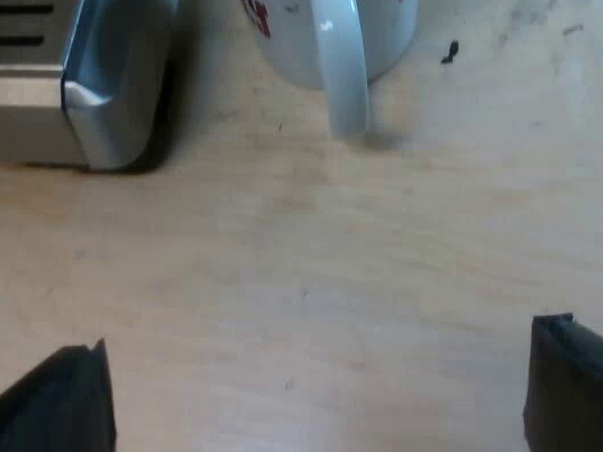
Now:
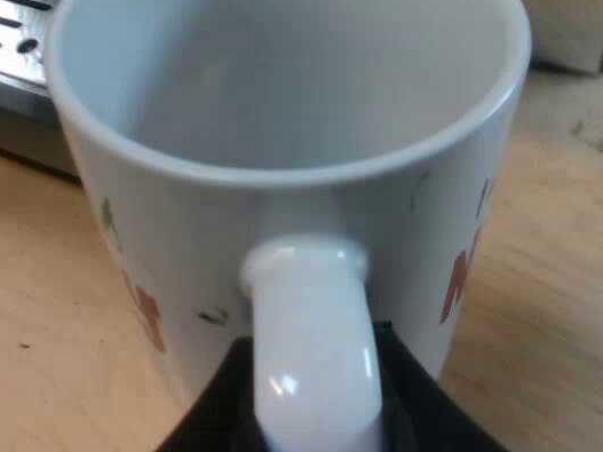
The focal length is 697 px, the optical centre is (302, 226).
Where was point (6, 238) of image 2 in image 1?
out of view
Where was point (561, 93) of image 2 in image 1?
out of view
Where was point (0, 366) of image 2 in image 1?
out of view
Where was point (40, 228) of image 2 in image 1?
out of view
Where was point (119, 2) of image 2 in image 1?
out of view
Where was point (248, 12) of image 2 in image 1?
out of view
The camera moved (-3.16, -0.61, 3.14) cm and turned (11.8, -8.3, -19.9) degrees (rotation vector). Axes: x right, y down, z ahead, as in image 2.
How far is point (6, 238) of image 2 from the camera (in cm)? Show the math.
In image 1: out of view, so can't triangulate
Depth ≈ 34.7 cm
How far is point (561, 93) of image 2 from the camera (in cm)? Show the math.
In image 1: out of view, so can't triangulate
Depth ≈ 36.5 cm
